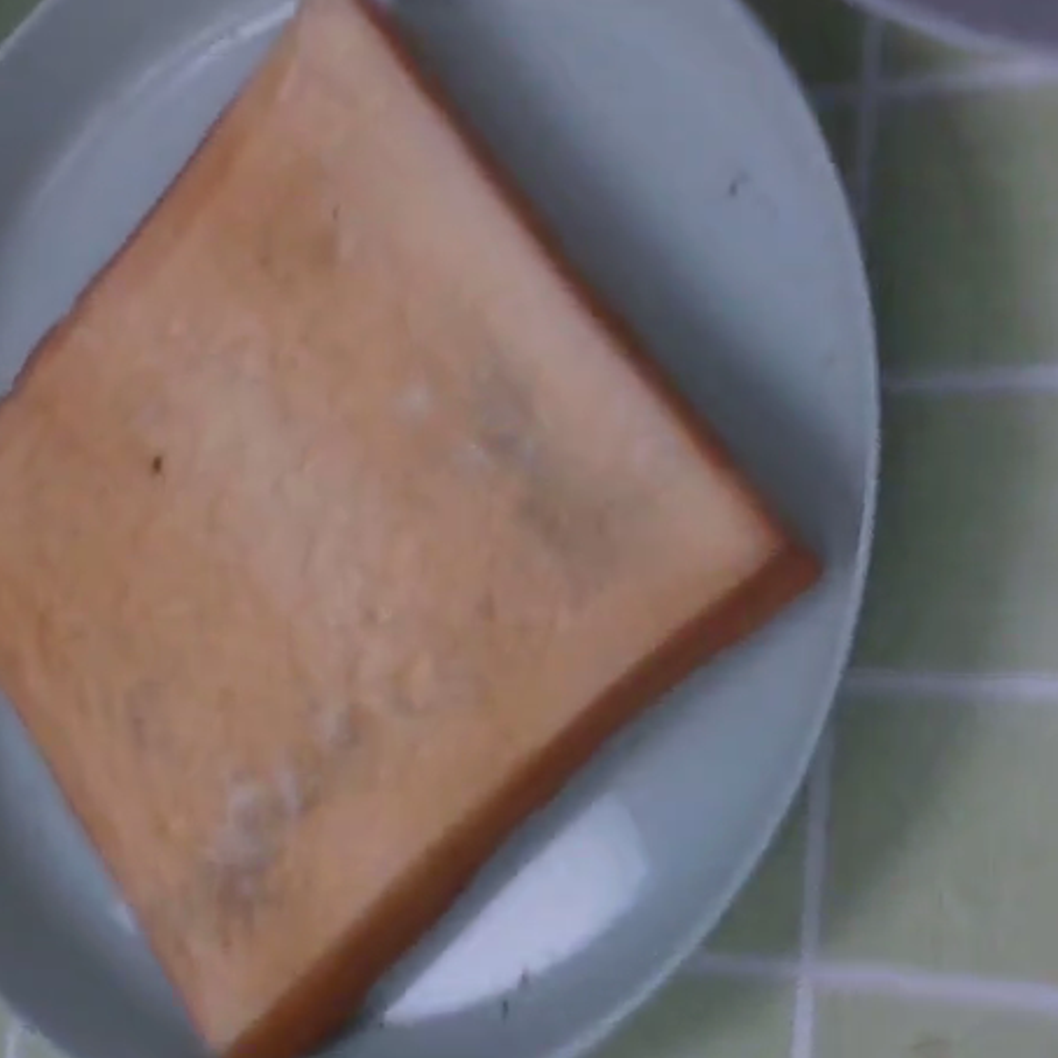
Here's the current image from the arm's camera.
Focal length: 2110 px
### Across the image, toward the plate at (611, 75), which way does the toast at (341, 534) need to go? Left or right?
right

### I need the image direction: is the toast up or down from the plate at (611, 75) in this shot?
down

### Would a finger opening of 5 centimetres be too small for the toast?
yes

